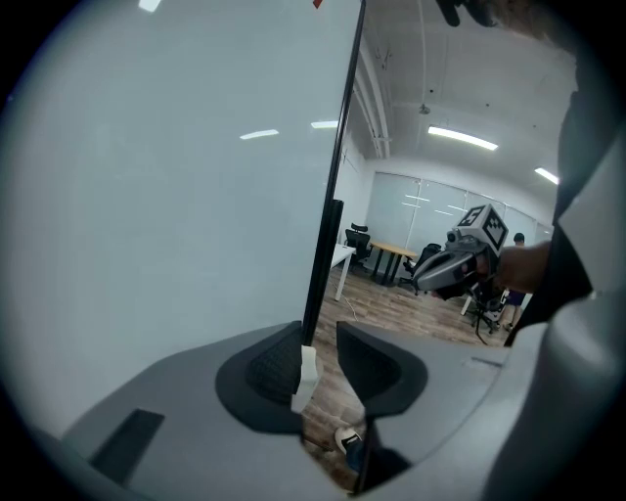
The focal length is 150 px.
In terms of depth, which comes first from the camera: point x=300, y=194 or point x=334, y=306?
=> That's point x=300, y=194.
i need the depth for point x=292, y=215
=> 13.8 cm from the camera.
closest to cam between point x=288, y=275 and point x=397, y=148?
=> Point x=288, y=275, it seems.
